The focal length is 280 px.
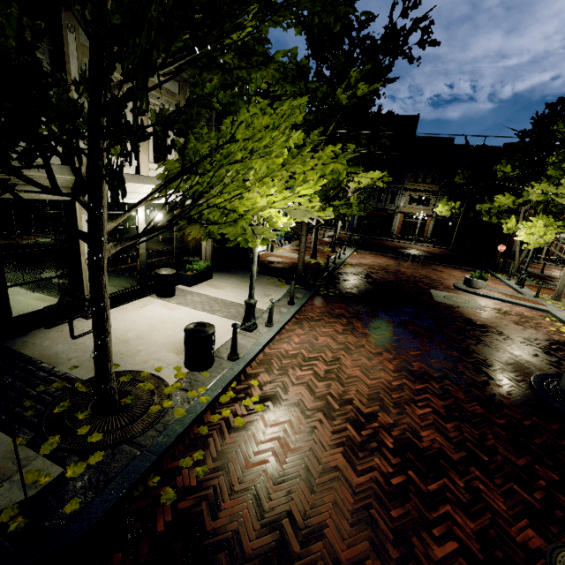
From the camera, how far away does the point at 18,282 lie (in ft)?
20.2

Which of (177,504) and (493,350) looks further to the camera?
(493,350)

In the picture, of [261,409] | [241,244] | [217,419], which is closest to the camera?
[241,244]

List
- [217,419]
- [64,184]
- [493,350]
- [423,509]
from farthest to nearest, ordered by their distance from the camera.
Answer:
[493,350] → [64,184] → [217,419] → [423,509]

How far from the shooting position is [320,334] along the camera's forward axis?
8375mm

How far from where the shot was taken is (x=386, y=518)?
3.62m

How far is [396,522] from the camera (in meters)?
3.59

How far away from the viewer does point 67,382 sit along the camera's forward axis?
5043mm

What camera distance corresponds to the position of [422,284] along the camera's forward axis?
1538 cm

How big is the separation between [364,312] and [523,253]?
16632 mm

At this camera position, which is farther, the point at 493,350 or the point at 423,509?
the point at 493,350

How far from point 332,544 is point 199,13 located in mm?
7315

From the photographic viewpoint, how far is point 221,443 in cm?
441

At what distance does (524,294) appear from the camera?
15.2m

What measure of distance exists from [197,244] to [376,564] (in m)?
10.3

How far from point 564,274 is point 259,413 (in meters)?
17.5

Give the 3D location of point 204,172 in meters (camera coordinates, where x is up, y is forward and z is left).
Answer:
(1.69, 4.36, 1.20)

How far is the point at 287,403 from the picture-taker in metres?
5.42

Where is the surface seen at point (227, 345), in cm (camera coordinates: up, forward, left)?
(-155, 692, 135)

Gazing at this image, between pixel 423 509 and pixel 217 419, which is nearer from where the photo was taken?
pixel 423 509

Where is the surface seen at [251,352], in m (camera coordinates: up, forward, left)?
(-1.67, 6.71, 0.74)

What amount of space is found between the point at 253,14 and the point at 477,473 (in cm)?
812

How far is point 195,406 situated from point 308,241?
840 inches
